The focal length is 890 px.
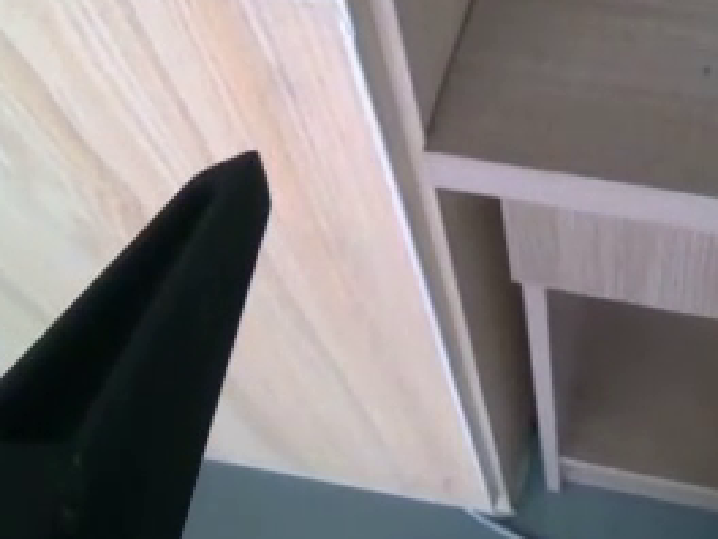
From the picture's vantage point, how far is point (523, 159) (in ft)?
1.270

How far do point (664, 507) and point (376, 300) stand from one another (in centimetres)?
63.4

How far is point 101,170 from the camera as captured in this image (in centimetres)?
46.8

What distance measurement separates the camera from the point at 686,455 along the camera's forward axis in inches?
35.15

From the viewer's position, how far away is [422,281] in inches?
19.13

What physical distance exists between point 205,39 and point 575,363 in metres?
0.704

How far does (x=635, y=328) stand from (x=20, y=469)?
3.098ft

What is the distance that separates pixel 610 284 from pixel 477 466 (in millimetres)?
363

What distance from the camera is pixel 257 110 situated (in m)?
0.380

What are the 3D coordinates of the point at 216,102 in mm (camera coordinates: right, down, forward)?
(-58, -70, 382)

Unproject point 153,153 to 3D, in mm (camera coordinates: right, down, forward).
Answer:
(-95, -55, 439)

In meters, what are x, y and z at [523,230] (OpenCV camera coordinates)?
(0.088, -0.020, 0.461)

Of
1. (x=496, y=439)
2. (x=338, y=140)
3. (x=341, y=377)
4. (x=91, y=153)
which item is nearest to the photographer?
(x=338, y=140)

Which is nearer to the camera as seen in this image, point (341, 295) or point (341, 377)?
point (341, 295)

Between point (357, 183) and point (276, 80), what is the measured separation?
0.073 m

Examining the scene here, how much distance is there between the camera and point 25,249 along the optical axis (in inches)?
23.51

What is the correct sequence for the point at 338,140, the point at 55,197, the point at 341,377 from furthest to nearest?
1. the point at 341,377
2. the point at 55,197
3. the point at 338,140

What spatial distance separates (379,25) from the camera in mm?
336

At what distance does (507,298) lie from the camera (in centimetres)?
63.9

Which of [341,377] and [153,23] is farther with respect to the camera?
[341,377]

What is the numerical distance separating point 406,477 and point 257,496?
28.2cm

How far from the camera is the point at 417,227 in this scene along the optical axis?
445 mm

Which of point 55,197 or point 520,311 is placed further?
point 520,311
